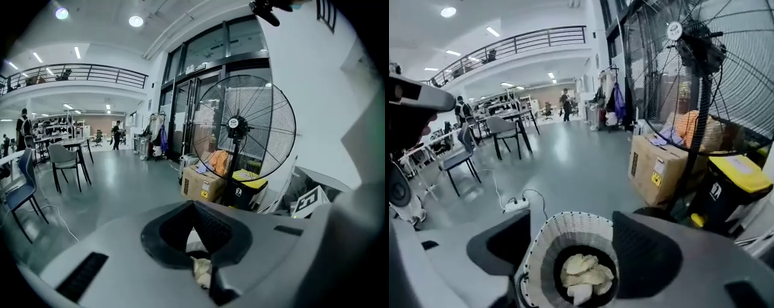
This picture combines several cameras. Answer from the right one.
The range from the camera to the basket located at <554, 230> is 1.5 feet.
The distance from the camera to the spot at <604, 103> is 10.4 feet.
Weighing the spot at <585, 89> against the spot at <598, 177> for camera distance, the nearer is the spot at <598, 177>.
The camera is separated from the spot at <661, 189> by 2.5 feet.
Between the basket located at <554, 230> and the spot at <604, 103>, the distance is 11.0 feet.
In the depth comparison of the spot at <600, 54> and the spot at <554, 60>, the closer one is the spot at <600, 54>.
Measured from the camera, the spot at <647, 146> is 2.8 feet away.
